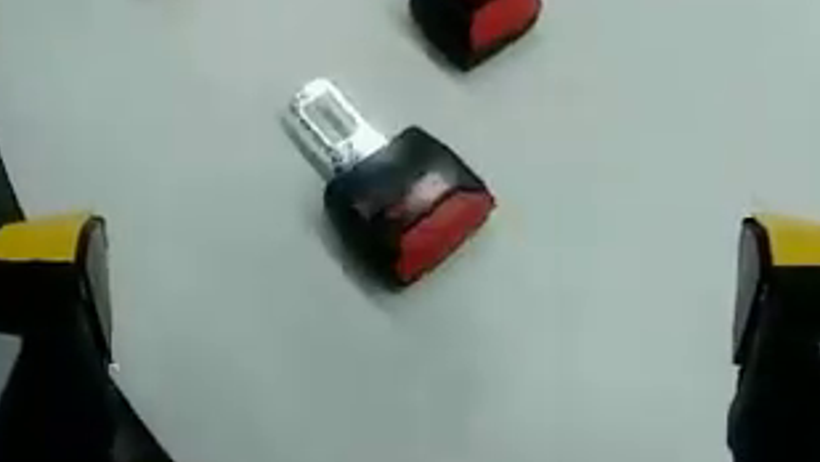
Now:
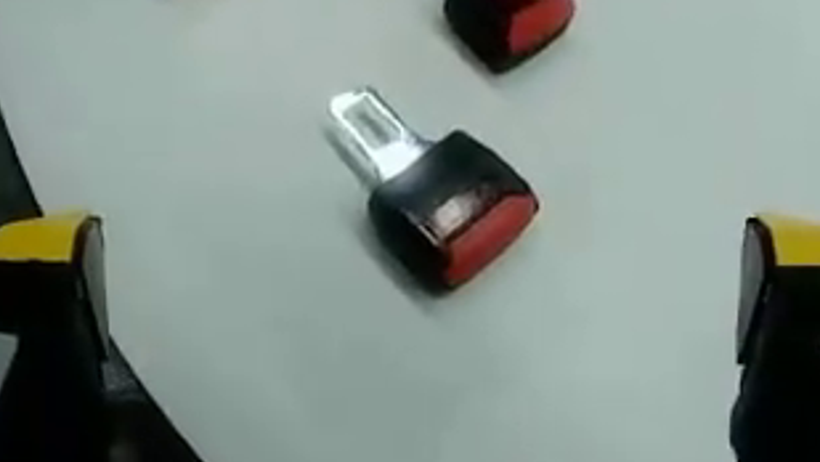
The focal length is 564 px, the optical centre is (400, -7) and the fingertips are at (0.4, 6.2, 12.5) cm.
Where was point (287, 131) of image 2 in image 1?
[252, 126]
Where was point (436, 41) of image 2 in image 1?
[401, 37]
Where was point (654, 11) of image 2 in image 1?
[626, 5]
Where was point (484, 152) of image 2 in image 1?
[439, 148]
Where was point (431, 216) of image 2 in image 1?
[384, 212]
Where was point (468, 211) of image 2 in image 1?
[421, 207]
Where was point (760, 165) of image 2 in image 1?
[736, 161]
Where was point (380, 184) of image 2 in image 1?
[336, 179]
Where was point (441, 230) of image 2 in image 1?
[394, 225]
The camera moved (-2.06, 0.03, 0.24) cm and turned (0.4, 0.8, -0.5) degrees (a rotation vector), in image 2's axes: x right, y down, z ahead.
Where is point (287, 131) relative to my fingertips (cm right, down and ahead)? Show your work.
Same point in image 1: (252, 126)
Lens distortion: too large to triangulate
Depth ~ 23.6 cm
Right of the camera ~ -4.9 cm
Down from the camera ~ 6.0 cm
Offset = (right, down, depth) - fingertips = (-4.9, 6.0, 23.6) - (0.4, 6.2, 12.5) = (-5.3, -0.2, 11.1) cm
Would closing now pinch that exact spot? no
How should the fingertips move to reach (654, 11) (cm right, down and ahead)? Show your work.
Same point in image 1: (626, 5)
Lens distortion: too large to triangulate
Depth ~ 31.6 cm
Right of the camera ~ 15.3 cm
Down from the camera ~ 1.1 cm
Offset = (right, down, depth) - fingertips = (15.3, 1.1, 31.6) - (0.4, 6.2, 12.5) = (14.9, -5.1, 19.1) cm
Would closing now pinch that exact spot? no
